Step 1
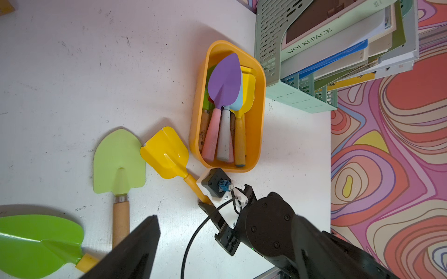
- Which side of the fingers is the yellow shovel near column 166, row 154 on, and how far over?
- left: 108 mm
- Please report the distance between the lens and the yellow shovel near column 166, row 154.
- 294 mm
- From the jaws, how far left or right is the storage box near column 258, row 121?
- right: 82 mm
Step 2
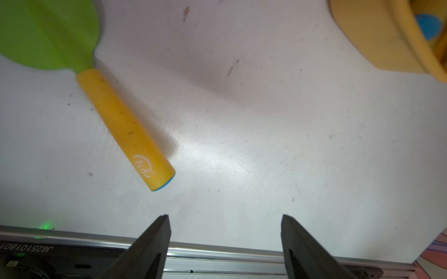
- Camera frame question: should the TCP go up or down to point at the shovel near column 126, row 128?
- up
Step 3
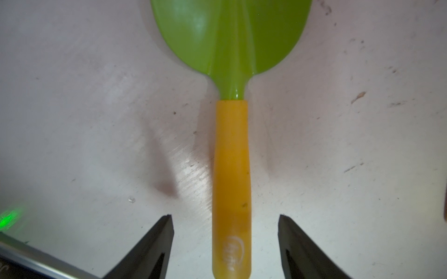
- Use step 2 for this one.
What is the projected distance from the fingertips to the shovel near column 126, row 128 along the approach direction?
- 49 mm
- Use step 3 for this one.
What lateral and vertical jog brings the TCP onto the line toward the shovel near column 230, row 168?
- right: 4 mm; up: 37 mm
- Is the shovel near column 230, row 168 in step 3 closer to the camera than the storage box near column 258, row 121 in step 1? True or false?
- true
